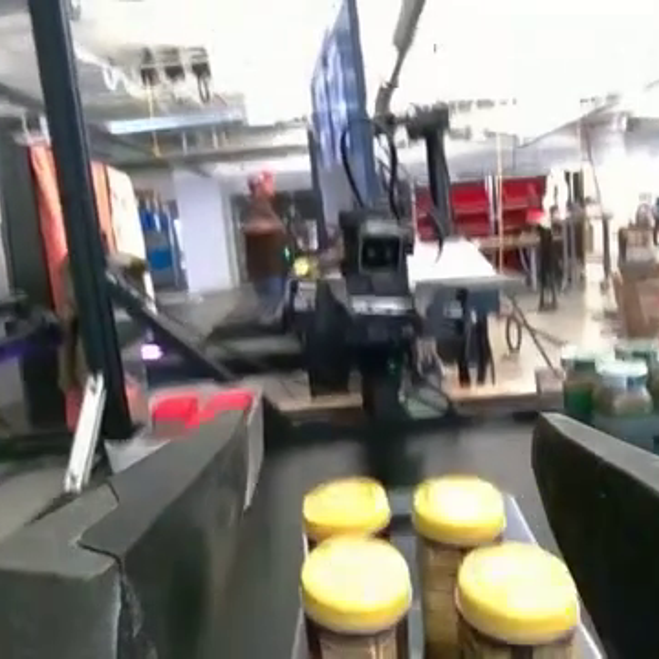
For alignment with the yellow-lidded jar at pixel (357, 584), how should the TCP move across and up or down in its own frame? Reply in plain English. The sideways and vertical offset from the gripper's axis to the yellow-lidded jar at pixel (357, 584) is 0.1 inches left and 5.6 inches down.
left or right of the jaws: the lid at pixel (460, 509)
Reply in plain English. The side of the gripper that the lid at pixel (460, 509) is on is the right.
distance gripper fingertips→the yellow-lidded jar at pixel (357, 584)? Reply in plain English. From the end effector fingertips to the yellow-lidded jar at pixel (357, 584) it is 7.1 inches.
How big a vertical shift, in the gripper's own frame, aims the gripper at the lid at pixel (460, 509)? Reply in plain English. From the hand camera's perspective, the lid at pixel (460, 509) is offset from the gripper centerline by 5.9 inches down.
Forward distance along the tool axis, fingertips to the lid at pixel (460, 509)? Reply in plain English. Looking down the gripper's axis, the fingertips are behind the lid at pixel (460, 509) by 7.0 inches.
